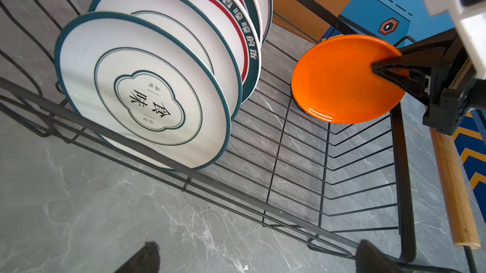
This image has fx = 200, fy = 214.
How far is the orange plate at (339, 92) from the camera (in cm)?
31.0
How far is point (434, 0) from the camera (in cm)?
15.6
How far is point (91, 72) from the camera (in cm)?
19.5
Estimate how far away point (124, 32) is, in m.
0.169
